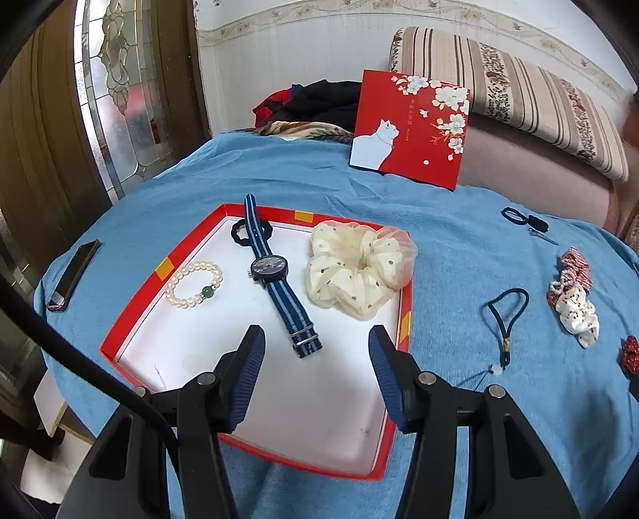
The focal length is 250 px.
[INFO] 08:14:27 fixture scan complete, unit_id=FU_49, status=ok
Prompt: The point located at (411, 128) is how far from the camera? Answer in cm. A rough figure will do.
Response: 42 cm

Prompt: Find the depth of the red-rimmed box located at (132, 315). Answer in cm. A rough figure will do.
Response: 20 cm

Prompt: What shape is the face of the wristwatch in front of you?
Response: The watch face is round.

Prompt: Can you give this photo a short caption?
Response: Accessories laid out on blue fabric

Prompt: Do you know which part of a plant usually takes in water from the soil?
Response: The roots usually take in water from the soil.

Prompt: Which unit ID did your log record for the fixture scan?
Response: The log recorded the unit ID FU_49.

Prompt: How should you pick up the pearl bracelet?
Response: Grip it gently and lift it slowly so the beads aren't pulled or scratched.

